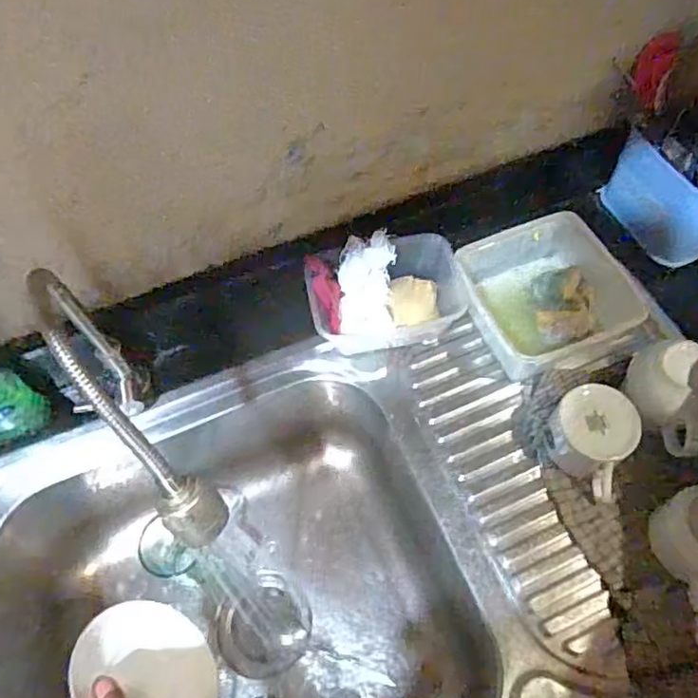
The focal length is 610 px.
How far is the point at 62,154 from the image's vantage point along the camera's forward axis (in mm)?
532

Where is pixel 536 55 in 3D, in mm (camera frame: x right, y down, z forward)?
(208, -326, 665)

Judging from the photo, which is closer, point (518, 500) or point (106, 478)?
point (518, 500)

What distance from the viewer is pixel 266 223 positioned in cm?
67.4

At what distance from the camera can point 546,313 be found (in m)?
0.719

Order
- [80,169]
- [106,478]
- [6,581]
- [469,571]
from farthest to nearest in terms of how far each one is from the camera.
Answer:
[106,478] > [6,581] > [469,571] > [80,169]

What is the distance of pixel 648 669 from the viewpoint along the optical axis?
0.556 meters

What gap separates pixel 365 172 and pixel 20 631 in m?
0.657

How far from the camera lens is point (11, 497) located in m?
0.703

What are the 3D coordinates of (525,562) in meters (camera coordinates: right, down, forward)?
(0.178, 0.214, 0.616)

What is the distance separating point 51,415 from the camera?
0.726 m

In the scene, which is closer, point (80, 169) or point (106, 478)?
point (80, 169)

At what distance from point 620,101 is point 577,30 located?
112 millimetres

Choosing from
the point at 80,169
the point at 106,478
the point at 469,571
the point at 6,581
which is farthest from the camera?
the point at 106,478

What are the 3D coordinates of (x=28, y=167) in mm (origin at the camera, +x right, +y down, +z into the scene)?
(-274, -155, 527)

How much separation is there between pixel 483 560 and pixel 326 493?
0.286 metres

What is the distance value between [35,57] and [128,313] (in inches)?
11.82

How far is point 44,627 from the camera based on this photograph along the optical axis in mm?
749

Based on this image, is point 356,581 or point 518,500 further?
point 356,581

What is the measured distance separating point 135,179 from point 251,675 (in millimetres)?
598

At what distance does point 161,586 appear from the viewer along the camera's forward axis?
2.696ft

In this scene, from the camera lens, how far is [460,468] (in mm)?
667

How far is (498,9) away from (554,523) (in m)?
0.530
